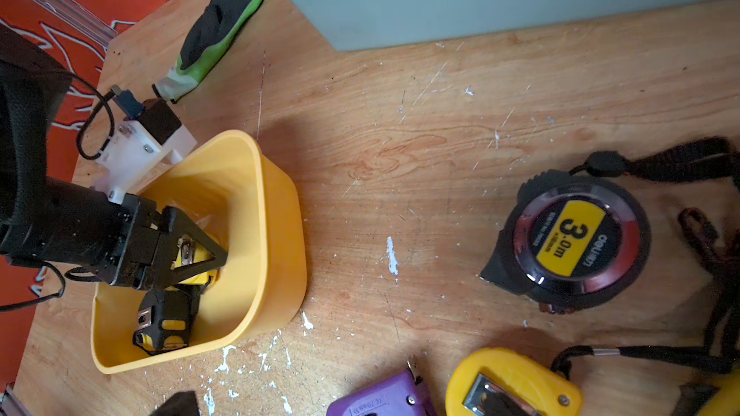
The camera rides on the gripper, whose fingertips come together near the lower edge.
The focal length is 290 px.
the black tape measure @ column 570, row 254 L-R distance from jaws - 10.5 cm to the right
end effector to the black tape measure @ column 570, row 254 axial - 5.8 cm
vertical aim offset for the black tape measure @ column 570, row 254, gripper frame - 2.4 cm up
